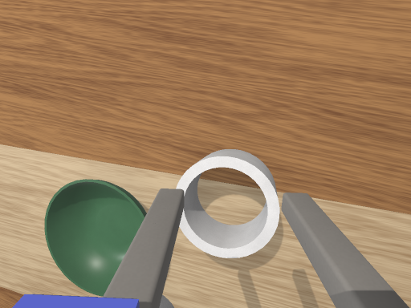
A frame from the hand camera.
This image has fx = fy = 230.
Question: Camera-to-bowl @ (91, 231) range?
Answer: Approx. 30.2 centimeters

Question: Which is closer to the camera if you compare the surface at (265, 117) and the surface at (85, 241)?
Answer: The surface at (265, 117)

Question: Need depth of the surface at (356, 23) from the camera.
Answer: Approx. 20.4 centimeters

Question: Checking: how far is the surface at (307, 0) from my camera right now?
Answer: Approx. 21.1 centimeters

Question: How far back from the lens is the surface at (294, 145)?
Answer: Approx. 23.2 centimeters

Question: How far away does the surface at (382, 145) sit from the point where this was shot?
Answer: Approx. 21.4 centimeters

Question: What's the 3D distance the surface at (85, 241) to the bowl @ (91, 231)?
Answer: Approx. 1.4 centimeters

